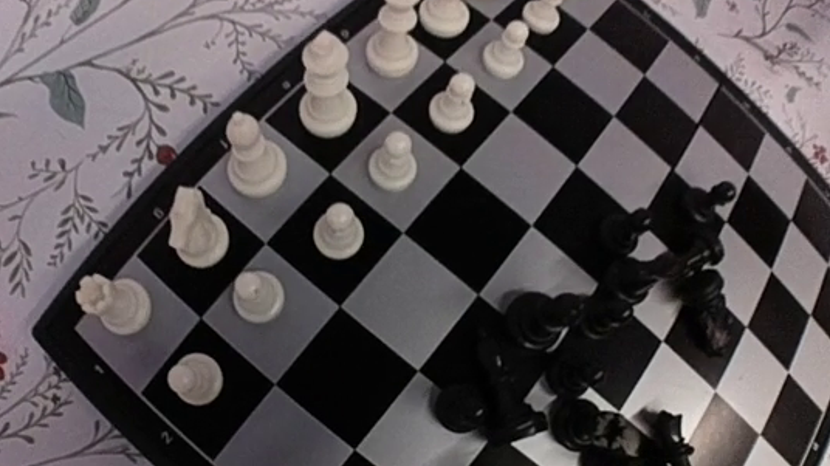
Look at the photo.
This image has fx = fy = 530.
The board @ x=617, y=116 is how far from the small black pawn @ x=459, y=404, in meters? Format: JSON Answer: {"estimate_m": 0.130}
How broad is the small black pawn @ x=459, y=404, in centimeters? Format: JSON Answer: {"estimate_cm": 1.6}
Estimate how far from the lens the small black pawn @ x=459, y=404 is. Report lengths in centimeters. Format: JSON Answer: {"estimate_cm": 15.5}
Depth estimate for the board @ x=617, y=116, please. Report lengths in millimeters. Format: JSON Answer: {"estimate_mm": 196}
